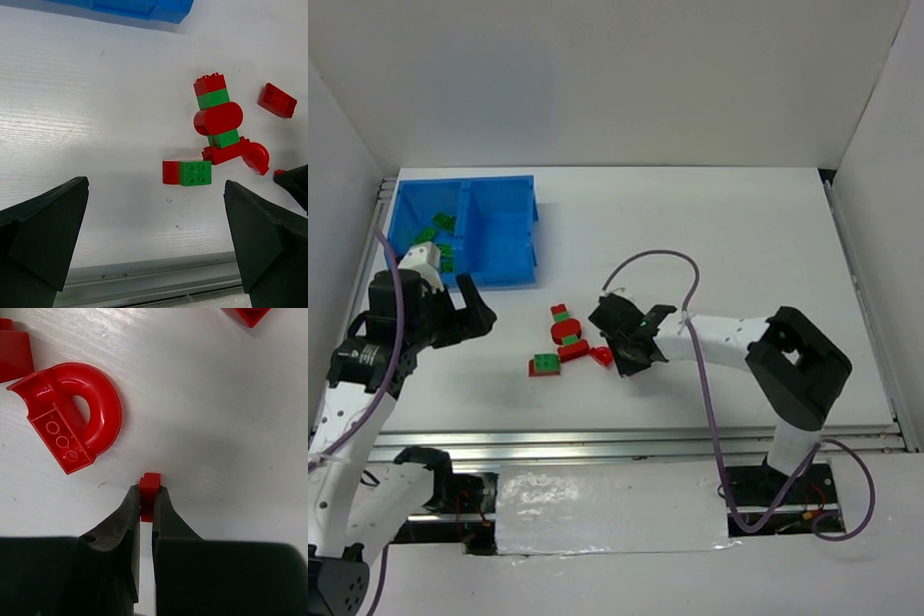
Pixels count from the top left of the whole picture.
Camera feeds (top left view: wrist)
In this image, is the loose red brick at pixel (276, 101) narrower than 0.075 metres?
Yes.

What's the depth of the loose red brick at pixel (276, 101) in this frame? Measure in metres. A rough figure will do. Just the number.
0.39

